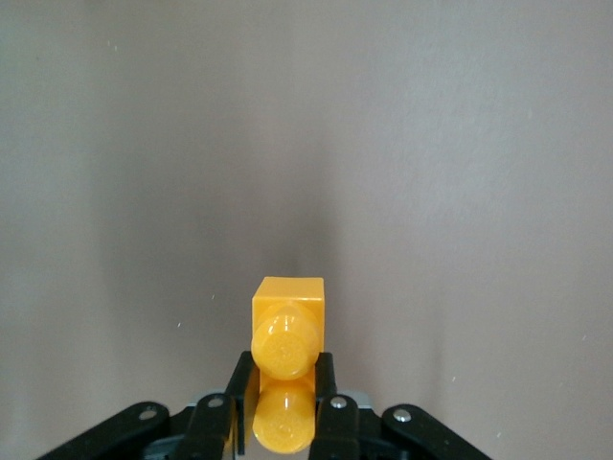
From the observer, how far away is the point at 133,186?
15.95 inches

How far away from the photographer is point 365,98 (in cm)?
35.0

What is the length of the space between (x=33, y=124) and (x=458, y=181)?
46.0 cm

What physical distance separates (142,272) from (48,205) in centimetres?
13.6

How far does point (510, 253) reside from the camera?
354mm

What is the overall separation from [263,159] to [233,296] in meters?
0.15

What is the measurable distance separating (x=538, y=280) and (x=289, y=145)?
0.902 ft

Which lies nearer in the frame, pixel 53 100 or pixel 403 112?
pixel 403 112

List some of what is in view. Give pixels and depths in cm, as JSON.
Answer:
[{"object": "yellow block", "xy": [285, 369], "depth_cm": 13.6}]

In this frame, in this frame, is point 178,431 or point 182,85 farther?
point 182,85

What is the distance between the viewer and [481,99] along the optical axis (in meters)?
0.33

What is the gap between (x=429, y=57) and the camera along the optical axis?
33.5cm

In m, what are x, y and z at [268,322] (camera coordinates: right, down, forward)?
(-0.015, 0.033, 0.139)

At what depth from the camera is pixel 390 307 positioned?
0.38 meters

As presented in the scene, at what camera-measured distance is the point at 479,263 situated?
0.36m

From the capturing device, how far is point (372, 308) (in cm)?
38.6

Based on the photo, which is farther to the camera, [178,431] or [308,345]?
[308,345]

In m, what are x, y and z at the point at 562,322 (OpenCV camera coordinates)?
(0.246, 0.086, 0.358)
